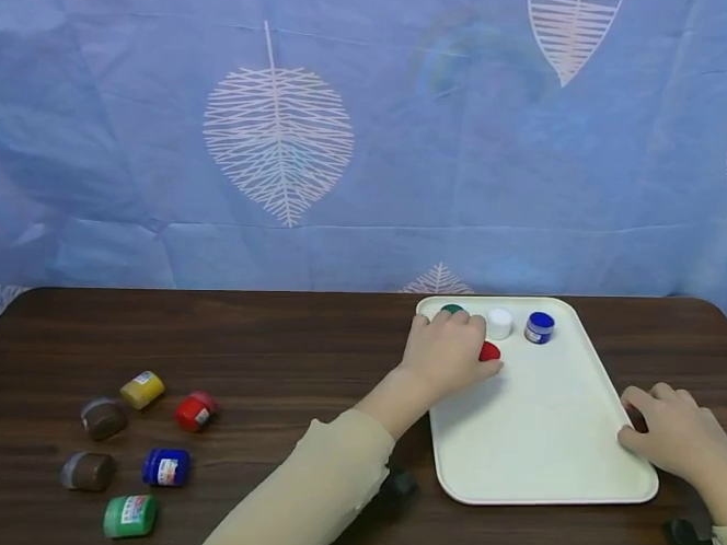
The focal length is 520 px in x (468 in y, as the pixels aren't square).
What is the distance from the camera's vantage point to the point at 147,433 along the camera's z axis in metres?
0.584

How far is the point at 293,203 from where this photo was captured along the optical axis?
641 millimetres

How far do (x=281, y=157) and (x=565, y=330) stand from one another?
0.439 m

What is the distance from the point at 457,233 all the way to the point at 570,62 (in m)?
0.269

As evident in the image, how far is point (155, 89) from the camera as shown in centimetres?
52.2

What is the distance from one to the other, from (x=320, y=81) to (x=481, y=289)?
39.5 cm

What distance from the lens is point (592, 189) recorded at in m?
0.613

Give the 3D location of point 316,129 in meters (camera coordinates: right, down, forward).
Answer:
(-0.053, -0.177, 0.571)

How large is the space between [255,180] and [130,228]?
0.630ft

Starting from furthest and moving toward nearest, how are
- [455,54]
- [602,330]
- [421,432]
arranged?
[602,330]
[421,432]
[455,54]

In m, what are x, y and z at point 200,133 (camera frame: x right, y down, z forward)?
(-0.180, -0.169, 0.566)

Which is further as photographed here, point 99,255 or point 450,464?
point 99,255

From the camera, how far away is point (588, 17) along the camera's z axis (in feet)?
1.534

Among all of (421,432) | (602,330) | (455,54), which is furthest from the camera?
(602,330)

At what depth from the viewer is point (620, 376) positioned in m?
0.635

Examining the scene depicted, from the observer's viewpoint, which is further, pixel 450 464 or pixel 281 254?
pixel 281 254

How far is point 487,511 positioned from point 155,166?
531 mm

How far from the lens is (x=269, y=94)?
532mm

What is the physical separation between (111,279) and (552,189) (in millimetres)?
620

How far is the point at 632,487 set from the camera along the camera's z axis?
524 mm

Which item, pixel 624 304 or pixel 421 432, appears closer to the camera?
pixel 421 432

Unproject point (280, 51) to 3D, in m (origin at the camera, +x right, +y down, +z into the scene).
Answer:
(-0.083, -0.245, 0.503)

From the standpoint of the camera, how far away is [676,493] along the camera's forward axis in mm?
519
